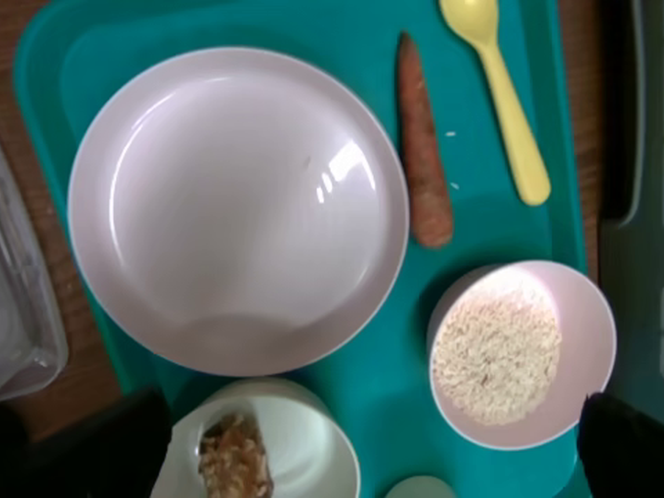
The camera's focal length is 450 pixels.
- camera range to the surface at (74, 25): 25 cm.
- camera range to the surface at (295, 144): 27 cm.
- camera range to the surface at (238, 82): 25 cm.
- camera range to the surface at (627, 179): 27 cm.
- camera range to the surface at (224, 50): 24 cm.
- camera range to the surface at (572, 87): 28 cm.
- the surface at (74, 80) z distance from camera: 26 cm.
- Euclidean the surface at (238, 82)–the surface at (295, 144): 4 cm.
